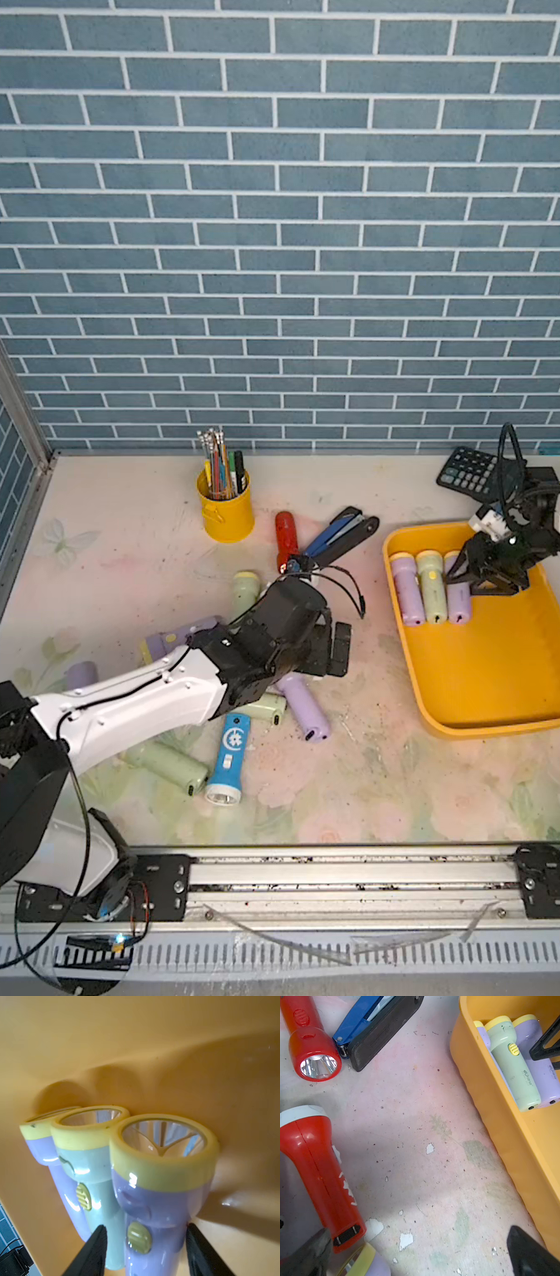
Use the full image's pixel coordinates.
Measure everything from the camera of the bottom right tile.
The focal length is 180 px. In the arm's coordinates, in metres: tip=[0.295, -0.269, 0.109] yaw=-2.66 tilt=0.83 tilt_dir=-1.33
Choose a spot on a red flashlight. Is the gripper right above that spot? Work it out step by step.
Red flashlight: at (318, 1172)
Spot straight below the gripper: (395, 1211)
Gap right in the image ~ -0.070 m
Gap up in the image ~ 0.033 m
Image right, in the arm's axes = (cos(yaw), sin(yaw)) = (cos(-2.66), sin(-2.66)) = (-0.886, -0.463)
Image up, in the arm's axes = (-sin(yaw), cos(yaw)) = (0.463, -0.886)
Move = gap right * image right + gap up * image up = -0.070 * (-0.886, -0.463) + 0.033 * (0.463, -0.886) = (0.077, 0.003) m
New position = tip + move = (0.295, -0.269) + (0.077, 0.003) = (0.372, -0.266) m
Length of the move = sqrt(0.077**2 + 0.003**2) = 0.077 m
Lined up (within 0.02 m)? 0.077 >= 0.02, so no
